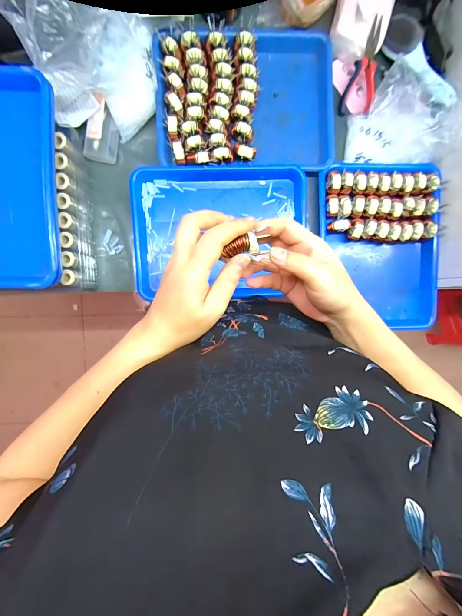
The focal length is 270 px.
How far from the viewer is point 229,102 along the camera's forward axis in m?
0.488

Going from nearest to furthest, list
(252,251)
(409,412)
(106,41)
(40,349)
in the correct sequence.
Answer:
(409,412) < (252,251) < (106,41) < (40,349)

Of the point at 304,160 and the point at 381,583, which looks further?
the point at 304,160

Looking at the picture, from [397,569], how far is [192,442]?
111 mm

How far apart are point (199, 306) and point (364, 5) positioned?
2.027 ft

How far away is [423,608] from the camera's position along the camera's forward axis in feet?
0.372

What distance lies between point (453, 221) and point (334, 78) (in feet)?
1.188

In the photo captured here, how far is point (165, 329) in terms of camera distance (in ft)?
0.832

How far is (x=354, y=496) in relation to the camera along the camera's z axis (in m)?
0.145

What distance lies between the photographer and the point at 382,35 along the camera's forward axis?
499 millimetres

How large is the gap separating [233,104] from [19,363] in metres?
1.432

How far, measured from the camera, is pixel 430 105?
0.479 meters

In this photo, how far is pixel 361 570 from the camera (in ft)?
0.386

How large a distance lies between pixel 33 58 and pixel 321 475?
0.566 meters

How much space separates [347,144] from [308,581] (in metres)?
0.639

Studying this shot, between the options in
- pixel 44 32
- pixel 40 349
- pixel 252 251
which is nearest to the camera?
pixel 252 251

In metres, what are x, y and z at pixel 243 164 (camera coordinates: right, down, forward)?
(0.023, -0.269, 0.506)

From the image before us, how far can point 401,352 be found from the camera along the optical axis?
30.1 cm

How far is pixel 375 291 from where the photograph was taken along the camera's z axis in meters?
0.586

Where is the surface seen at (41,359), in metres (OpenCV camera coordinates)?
(-0.936, 0.253, 1.338)

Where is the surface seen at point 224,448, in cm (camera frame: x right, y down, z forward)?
(-0.4, 8.4, 16.1)

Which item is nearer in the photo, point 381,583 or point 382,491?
point 381,583

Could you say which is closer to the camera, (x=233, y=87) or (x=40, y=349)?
(x=233, y=87)
